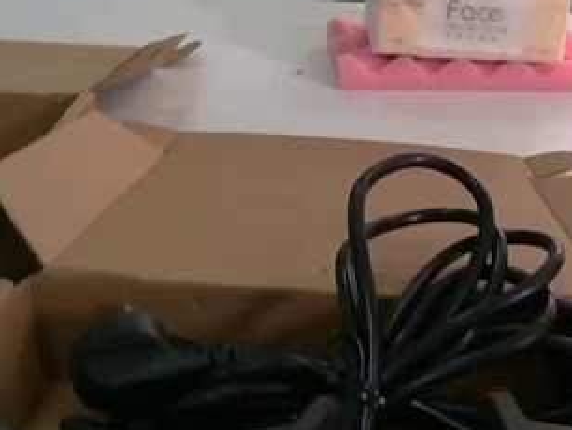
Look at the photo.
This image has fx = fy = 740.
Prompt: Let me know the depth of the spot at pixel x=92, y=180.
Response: 38.5 cm

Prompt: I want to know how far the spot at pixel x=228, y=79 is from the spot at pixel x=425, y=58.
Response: 16.3 cm

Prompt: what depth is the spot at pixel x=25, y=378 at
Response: 30.5 cm

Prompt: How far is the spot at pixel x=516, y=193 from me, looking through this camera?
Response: 42.5 cm

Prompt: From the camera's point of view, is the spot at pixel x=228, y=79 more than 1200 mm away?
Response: No

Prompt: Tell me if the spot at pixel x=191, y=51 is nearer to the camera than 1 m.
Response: Yes

